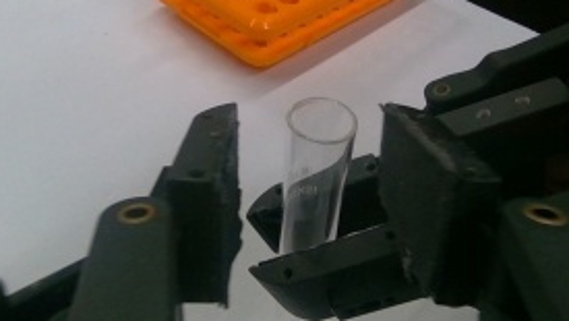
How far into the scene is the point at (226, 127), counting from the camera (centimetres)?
9.9 cm
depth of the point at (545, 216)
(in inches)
2.8 in
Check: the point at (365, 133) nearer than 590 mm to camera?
yep
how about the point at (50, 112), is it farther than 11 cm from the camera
yep
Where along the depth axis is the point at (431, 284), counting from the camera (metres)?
0.081 m
